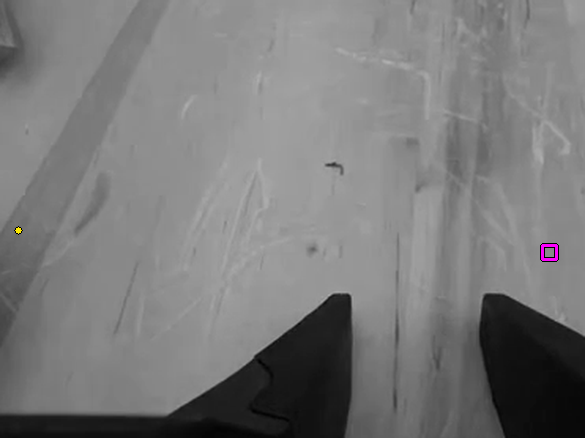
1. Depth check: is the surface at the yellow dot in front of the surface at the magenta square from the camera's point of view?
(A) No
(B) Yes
A
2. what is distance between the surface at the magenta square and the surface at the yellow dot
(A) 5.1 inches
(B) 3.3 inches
A
